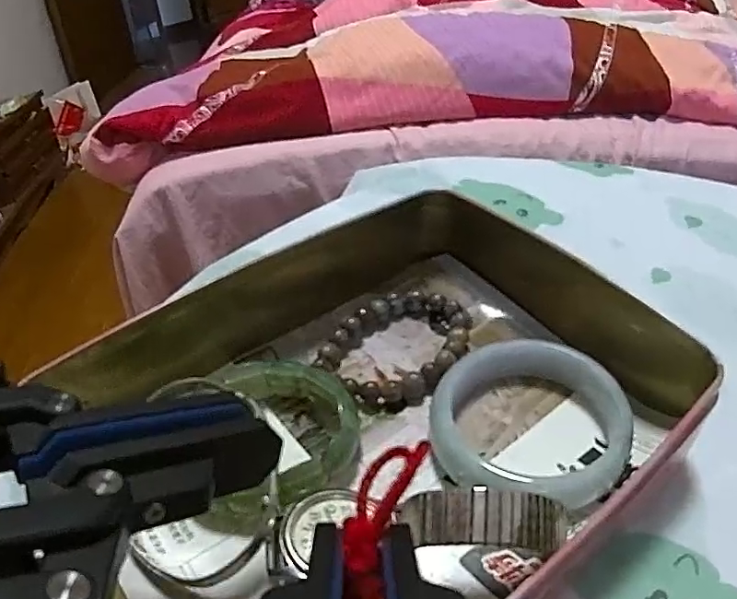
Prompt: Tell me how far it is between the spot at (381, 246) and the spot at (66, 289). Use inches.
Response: It comes to 56.8 inches.

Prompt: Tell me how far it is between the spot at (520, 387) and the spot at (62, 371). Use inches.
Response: It comes to 6.6 inches.

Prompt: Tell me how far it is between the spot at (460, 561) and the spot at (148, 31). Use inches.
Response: It comes to 180.3 inches.

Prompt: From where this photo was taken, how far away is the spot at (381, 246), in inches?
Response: Depth: 9.7 inches.

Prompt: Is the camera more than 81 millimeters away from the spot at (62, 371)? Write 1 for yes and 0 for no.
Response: 1

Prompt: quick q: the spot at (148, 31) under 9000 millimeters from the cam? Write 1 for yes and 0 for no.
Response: 1

